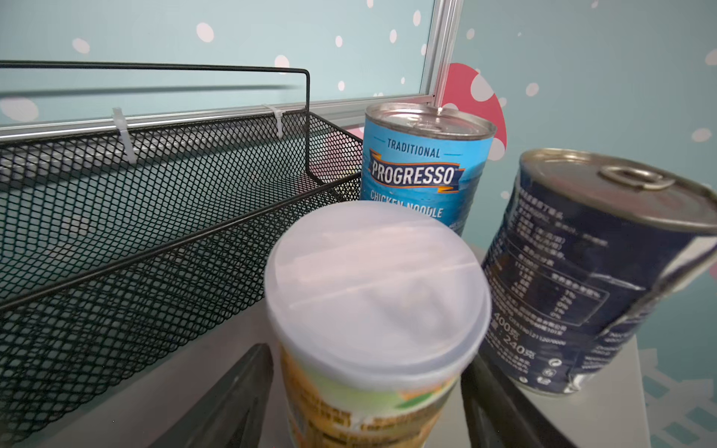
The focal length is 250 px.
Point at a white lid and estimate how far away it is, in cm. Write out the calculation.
Position in the image: (372, 310)
Edges: (266, 295), (489, 295)
Apparent size = 489 - 266 = 223 px
Real size: about 5.8 cm
Depth = focal length * real size / apparent size = 250 * 5.8 / 223 = 6.5 cm
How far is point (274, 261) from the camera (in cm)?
6.9
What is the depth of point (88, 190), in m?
0.207
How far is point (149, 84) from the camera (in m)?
0.237
